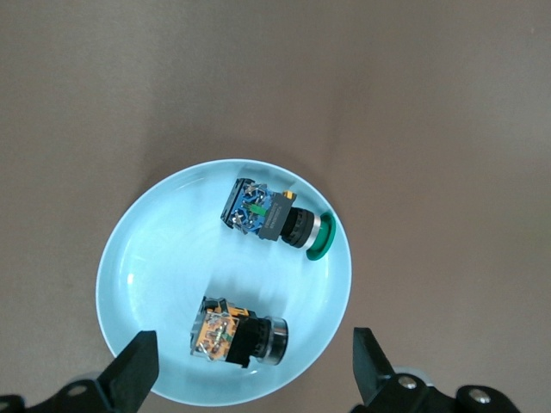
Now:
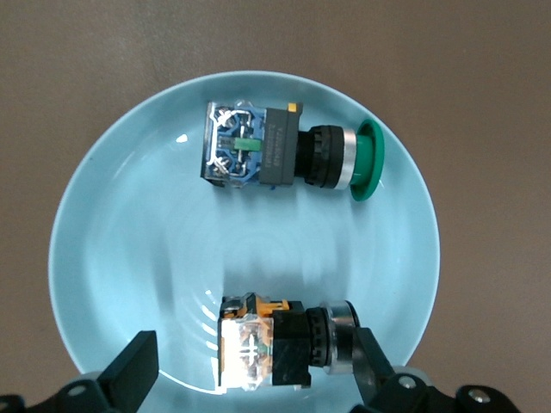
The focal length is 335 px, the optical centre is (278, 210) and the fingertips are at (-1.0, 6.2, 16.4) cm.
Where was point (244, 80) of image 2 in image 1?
[266, 167]
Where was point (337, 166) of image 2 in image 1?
[305, 237]
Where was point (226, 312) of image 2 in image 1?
[208, 307]
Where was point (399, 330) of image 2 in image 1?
[307, 346]
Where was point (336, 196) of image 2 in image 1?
[295, 251]
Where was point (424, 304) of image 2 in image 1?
[328, 333]
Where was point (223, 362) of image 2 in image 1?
[198, 339]
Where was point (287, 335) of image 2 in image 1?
[244, 331]
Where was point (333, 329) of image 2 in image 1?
[272, 335]
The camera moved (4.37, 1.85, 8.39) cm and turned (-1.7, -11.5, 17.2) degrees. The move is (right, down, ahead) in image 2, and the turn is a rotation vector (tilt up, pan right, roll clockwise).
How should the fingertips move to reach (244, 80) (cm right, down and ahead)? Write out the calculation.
In image 1: (266, 167)
Lens distortion: small
With the camera's turn undone = (266, 167) rotated by (1.7, 11.5, -17.2) degrees = (319, 152)
Disparity in x = 319 - 244 = 75 px
Pixels from centre = 319 - 278 = 41 px
Depth = (focal length * move right - pixels from centre * move ahead) / disparity = (335 * 4.37 - 41 * 8.39) / 75 = (1463.95 - 343.99) / 75 = 1119.96 / 75 = 14.9 cm
Right of the camera = (x - centre x) * depth / focal length = (244 - 278) * 14.9 / 335 = -1.5 cm
Down from the camera = (y - centre y) * depth / focal length = (80 - 210) * 14.9 / 335 = -5.8 cm
From the fingertips = (right, down, depth) - fingertips = (-1.5, -5.8, 14.9) - (-1.0, 6.2, 16.4) = (-0.5, -12.0, -1.5) cm
Between the fingers? no
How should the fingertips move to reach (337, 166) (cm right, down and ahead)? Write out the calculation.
In image 1: (305, 237)
Lens distortion: small
With the camera's turn undone = (305, 237) rotated by (1.7, 11.5, -17.2) degrees = (379, 208)
Disparity in x = 379 - 337 = 42 px
Pixels from centre = 379 - 278 = 101 px
Depth = (focal length * move right - pixels from centre * move ahead) / disparity = (335 * 4.37 - 101 * 8.39) / 42 = (1463.95 - 847.39) / 42 = 616.56 / 42 = 14.7 cm
Right of the camera = (x - centre x) * depth / focal length = (337 - 278) * 14.7 / 335 = 2.6 cm
Down from the camera = (y - centre y) * depth / focal length = (166 - 210) * 14.7 / 335 = -1.9 cm
From the fingertips = (right, down, depth) - fingertips = (2.6, -1.9, 14.7) - (-1.0, 6.2, 16.4) = (3.6, -8.1, -1.7) cm
Between the fingers? no
